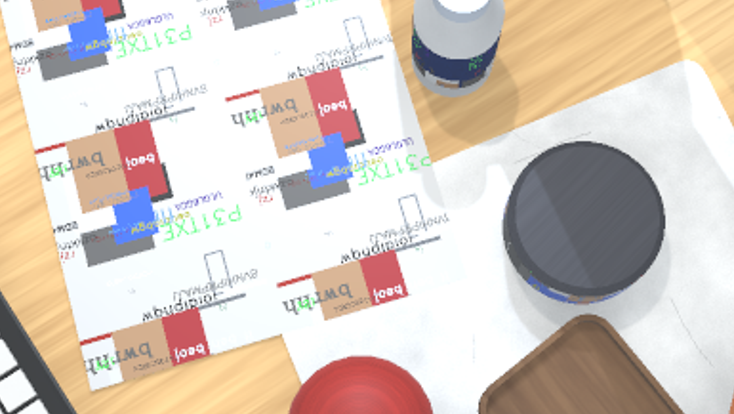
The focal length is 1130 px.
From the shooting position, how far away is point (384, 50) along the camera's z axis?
0.655 m

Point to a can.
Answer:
(584, 222)

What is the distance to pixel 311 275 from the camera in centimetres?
62.6

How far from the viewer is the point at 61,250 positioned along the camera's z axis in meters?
0.632

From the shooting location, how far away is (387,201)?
634mm

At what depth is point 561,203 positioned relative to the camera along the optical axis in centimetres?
59.6

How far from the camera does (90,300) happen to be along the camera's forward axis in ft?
2.051

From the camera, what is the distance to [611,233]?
23.30 inches
